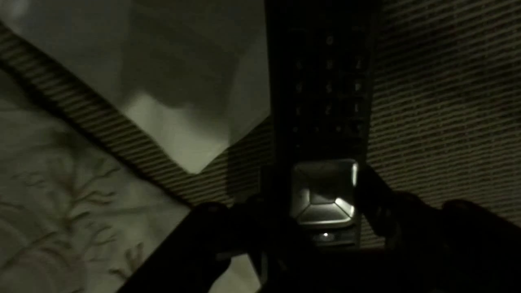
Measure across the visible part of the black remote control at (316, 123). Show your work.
Real size ≈ 4.6 cm
Endpoints: (273, 123), (369, 123)
Size in the image = 369 - 273 = 96 px
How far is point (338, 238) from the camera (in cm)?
15.3
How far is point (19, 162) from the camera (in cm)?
18.7
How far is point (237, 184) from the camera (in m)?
0.240
